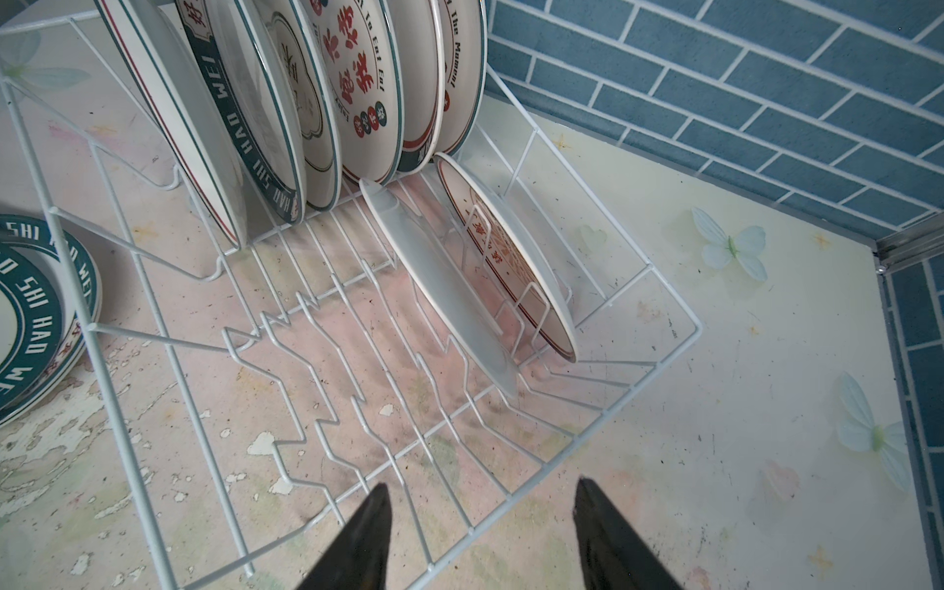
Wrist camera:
Report fingertip-to-plain-backed plate near 152,47 range. Reply in plain English.
The plain-backed plate near 152,47 lies roughly 10.1 inches from the fingertips.
To grab the white-backed plate near 352,25, do I steer left or right? Reply in plain English.
The side of the gripper that the white-backed plate near 352,25 is on is the left.
Robot, how far are your fingertips from the rack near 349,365? Reply in plain English.
The gap from the gripper tips to the rack is around 9.5 inches.
Guess how far the white-backed plate near 352,25 is from the lens. Reply in plain English.
The depth at the white-backed plate near 352,25 is 9.7 inches.
